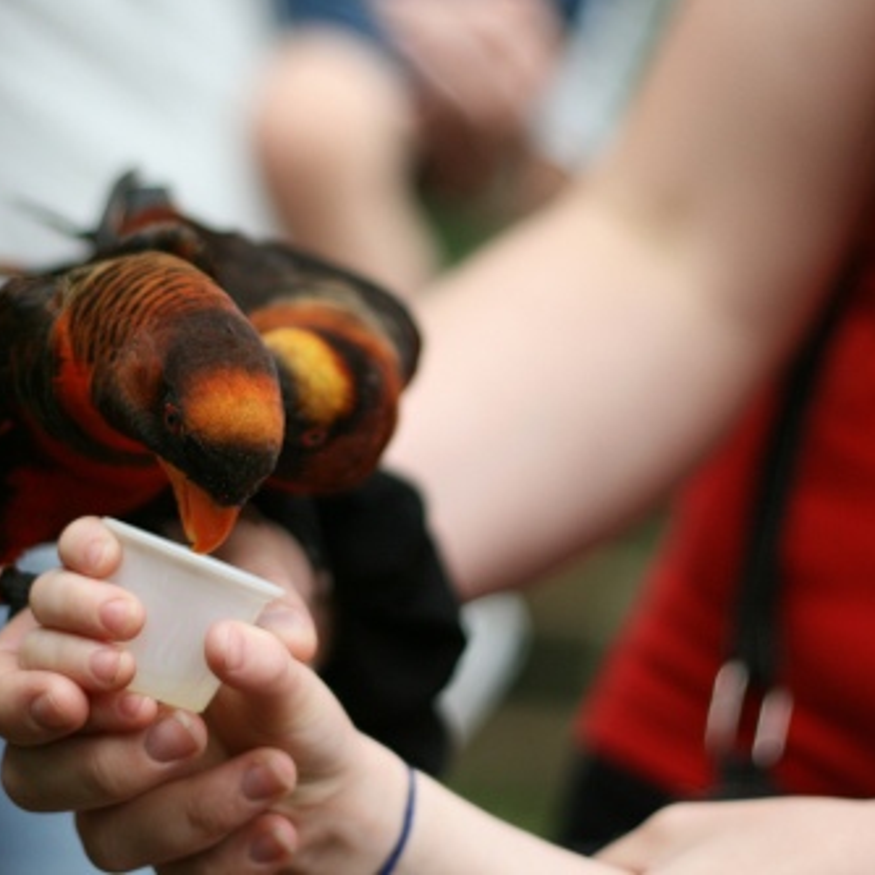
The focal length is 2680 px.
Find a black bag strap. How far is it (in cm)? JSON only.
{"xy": [763, 590], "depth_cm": 120.2}
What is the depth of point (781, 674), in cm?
120.7
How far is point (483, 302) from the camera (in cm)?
123.6
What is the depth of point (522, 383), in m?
1.213
